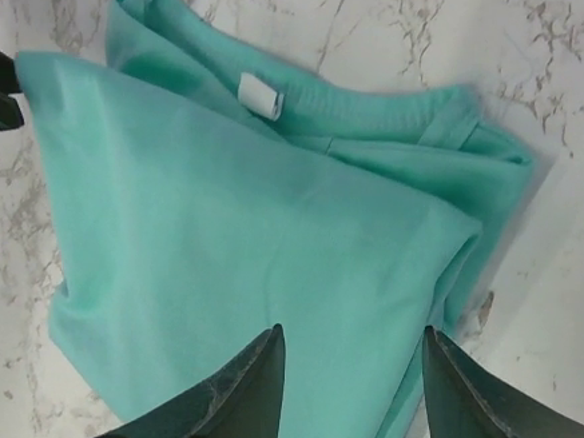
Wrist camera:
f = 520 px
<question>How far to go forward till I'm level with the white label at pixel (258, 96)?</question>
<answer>Roughly 5.0 in.</answer>
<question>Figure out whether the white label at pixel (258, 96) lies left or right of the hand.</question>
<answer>I'd say left.</answer>
